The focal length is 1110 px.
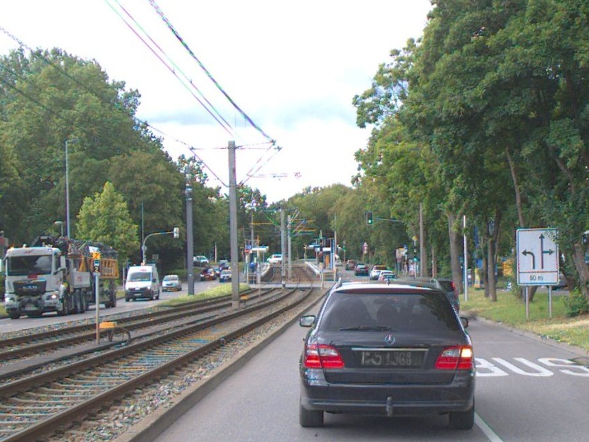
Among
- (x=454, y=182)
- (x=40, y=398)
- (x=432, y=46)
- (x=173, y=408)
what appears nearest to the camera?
(x=173, y=408)

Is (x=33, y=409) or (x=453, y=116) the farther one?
(x=453, y=116)

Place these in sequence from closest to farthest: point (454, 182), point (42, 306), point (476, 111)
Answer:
point (476, 111)
point (454, 182)
point (42, 306)

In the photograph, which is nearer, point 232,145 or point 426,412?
point 426,412

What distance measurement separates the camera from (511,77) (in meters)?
28.8

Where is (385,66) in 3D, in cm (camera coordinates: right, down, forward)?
(555, -895, 6803)

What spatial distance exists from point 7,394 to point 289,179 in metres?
39.3

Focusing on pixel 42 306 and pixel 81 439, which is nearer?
pixel 81 439

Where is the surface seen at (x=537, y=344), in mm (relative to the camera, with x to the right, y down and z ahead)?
(5613, 2716, 25164)

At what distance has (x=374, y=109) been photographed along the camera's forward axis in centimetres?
6624

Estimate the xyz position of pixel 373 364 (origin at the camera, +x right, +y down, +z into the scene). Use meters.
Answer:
(0.73, 1.27, 10.19)

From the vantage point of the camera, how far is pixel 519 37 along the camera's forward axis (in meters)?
28.7

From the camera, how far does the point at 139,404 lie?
41.3 feet

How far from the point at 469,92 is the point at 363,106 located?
123 feet

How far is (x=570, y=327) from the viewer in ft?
91.2

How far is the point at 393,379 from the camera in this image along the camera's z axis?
10155 millimetres

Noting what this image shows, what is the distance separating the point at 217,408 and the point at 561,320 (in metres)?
20.0

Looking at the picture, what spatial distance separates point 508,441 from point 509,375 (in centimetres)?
742

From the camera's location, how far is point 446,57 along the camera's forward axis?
99.8 feet

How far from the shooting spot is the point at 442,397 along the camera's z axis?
1009 cm

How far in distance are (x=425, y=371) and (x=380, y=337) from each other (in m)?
0.52

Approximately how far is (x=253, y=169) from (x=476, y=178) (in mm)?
12612

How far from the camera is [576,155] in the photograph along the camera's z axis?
2873cm
